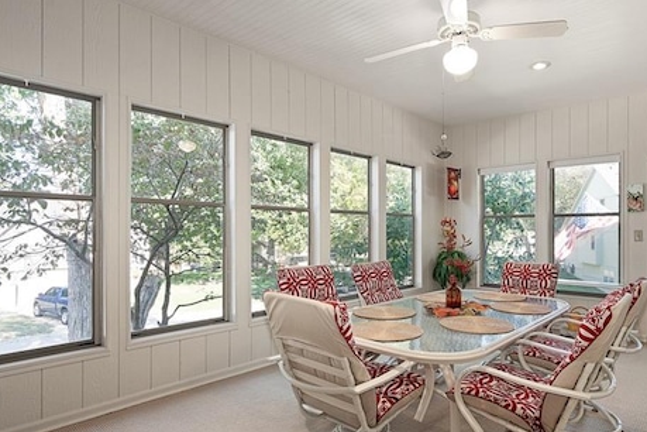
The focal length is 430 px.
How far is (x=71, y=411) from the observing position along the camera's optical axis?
3003 millimetres

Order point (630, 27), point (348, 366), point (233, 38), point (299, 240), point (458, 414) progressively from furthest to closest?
point (299, 240), point (233, 38), point (630, 27), point (458, 414), point (348, 366)

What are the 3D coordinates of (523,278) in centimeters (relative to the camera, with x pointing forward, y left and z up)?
(367, -179, -56)

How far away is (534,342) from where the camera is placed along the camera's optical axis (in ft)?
8.39

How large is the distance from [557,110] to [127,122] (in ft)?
15.9

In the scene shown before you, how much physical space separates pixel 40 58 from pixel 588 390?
3628 millimetres

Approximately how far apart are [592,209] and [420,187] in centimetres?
220

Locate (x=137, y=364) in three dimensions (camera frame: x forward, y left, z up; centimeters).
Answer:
(333, 134, -109)

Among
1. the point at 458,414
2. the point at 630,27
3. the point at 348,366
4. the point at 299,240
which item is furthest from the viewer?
the point at 299,240

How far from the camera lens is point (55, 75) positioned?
3.05 meters

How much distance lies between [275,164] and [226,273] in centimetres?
116

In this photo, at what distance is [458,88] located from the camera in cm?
475

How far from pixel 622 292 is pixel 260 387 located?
2.72 metres

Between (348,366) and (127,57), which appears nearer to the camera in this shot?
(348,366)

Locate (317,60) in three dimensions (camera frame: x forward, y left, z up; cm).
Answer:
(418, 3, 147)

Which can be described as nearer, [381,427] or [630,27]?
[381,427]

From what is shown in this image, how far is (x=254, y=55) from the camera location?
4105 mm

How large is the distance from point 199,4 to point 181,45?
45cm

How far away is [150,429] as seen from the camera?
2847 mm

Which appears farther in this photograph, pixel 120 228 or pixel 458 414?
pixel 120 228

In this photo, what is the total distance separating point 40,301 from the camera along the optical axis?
3067 mm

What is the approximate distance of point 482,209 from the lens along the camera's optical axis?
6061mm

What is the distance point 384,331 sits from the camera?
2287mm
